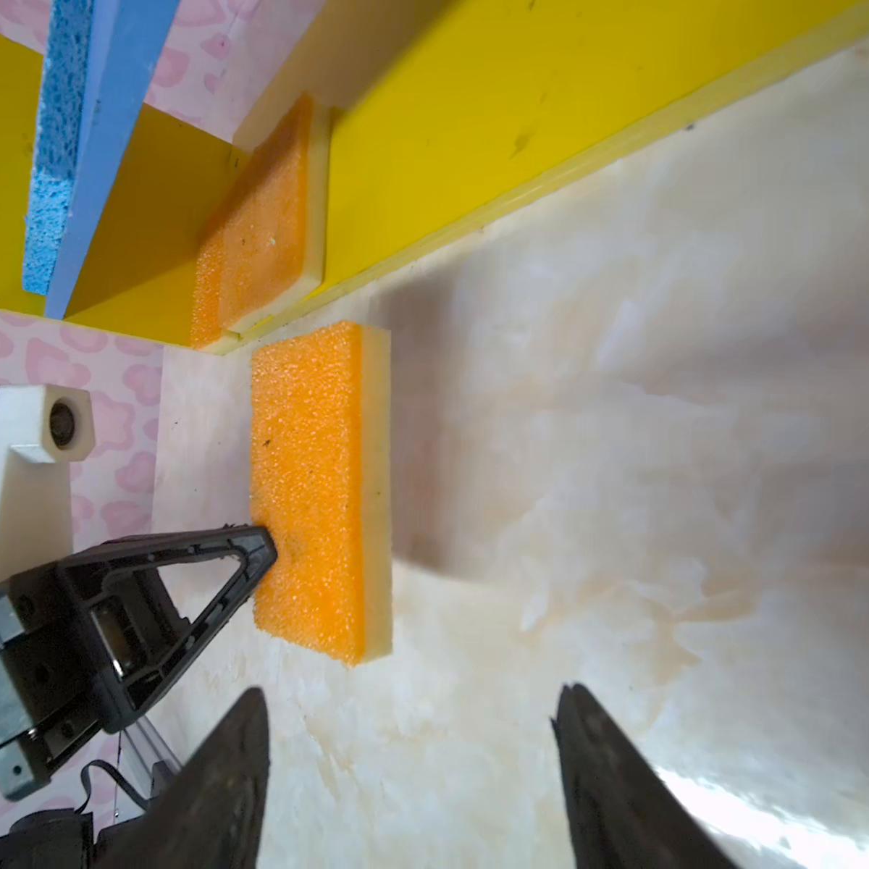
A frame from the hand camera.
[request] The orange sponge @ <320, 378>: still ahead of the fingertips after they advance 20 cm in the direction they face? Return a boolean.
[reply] false
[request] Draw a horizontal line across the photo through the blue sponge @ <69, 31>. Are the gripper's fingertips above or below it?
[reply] below
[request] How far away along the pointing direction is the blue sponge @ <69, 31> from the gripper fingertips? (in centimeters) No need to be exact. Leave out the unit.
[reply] 21
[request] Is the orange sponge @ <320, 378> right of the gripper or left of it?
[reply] left
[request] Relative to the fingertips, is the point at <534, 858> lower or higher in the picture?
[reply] lower
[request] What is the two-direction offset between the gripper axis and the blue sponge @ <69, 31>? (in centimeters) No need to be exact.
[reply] left by 15 / up by 14
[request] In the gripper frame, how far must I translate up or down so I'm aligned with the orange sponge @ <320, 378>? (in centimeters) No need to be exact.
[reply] up by 2
